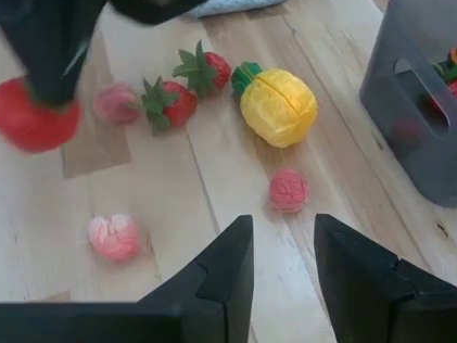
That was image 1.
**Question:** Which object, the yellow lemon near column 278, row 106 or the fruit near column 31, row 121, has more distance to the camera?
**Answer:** The yellow lemon is the more distant one.

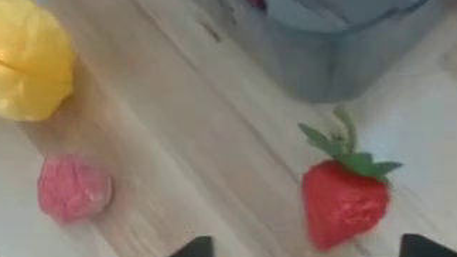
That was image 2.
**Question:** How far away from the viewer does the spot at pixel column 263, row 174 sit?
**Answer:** About 0.192 m from the camera.

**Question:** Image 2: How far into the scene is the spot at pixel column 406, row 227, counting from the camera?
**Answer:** I'd say 0.175 m.

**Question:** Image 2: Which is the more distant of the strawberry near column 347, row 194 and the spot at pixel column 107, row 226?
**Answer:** The spot at pixel column 107, row 226 is further away.

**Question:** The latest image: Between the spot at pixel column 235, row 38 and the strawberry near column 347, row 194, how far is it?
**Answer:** About 0.087 m, straight-line.

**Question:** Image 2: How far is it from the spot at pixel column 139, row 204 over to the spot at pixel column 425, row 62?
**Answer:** Somewhere around 0.135 m.

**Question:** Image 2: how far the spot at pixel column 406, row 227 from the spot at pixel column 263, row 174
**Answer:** Close to 0.062 m.

